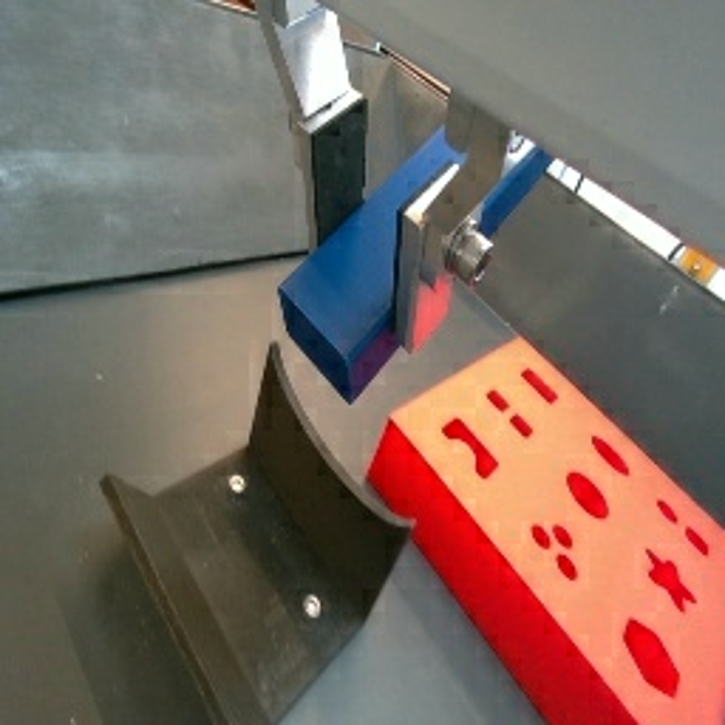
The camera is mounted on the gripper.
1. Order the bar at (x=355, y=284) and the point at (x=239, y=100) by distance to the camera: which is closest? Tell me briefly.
The bar at (x=355, y=284) is nearer.
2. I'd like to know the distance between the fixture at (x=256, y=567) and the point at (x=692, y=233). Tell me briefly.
24.7 cm or so.
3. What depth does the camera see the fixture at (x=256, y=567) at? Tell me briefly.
25.8 cm.
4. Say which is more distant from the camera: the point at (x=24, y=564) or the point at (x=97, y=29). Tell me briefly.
It's the point at (x=97, y=29).
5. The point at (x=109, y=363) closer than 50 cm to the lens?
Yes
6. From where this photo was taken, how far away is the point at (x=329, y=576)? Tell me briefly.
Depth: 27.1 cm.
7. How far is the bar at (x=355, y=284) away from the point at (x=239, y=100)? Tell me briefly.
Approximately 40.8 cm.
